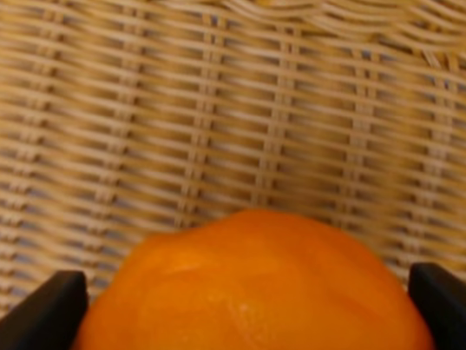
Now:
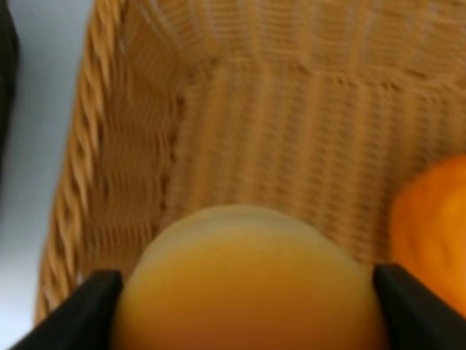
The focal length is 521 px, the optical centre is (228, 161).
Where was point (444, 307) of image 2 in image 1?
on the gripper
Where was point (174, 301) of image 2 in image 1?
out of view
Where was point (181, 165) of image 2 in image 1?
out of view
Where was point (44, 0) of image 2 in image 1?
out of view
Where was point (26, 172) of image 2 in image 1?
out of view
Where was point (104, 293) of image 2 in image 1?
on the gripper
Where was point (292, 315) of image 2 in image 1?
out of view
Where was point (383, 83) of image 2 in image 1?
out of view
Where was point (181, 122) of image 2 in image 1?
out of view
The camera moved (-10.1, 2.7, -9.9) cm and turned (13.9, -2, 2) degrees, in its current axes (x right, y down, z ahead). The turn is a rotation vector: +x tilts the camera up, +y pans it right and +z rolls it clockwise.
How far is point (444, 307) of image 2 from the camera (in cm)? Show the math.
Match in image 1: it moves with the camera, so can't triangulate
Depth ≈ 9.6 cm
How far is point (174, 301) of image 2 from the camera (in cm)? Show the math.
Match in image 1: out of view, so can't triangulate
Depth ≈ 9.4 cm
